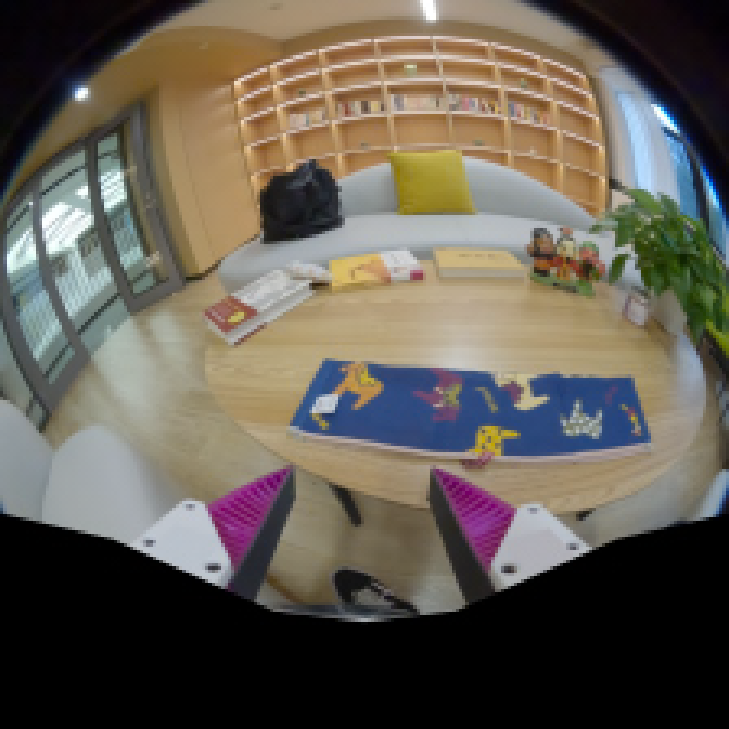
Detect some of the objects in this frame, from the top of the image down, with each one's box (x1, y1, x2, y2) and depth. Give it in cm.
yellow pillow: [387, 150, 475, 215]; 118.3 cm
gray sofa: [218, 156, 615, 293]; 122.4 cm
black bag: [260, 159, 345, 244]; 103.7 cm
colorful figurine: [527, 228, 557, 277]; 49.9 cm
colorful figurine: [553, 228, 576, 280]; 48.8 cm
colorful figurine: [579, 241, 605, 280]; 45.8 cm
book: [433, 247, 527, 277]; 59.2 cm
book: [329, 251, 423, 293]; 61.8 cm
book: [205, 270, 312, 345]; 50.8 cm
blue folded cloth: [290, 358, 651, 462]; 31.7 cm
black shoe: [332, 570, 420, 615]; 48.9 cm

